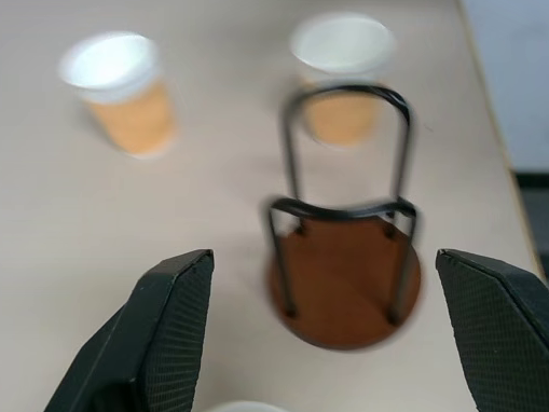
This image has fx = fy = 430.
From this photo, how wide is the paper cup near (x=113, y=72)?
A: 7 centimetres B: 32 centimetres C: 15 centimetres D: 69 centimetres
A
Tell me how far into the scene the paper cup near (x=113, y=72) sits, measured from the camera.
A: 34 centimetres B: 75 centimetres C: 165 centimetres
A
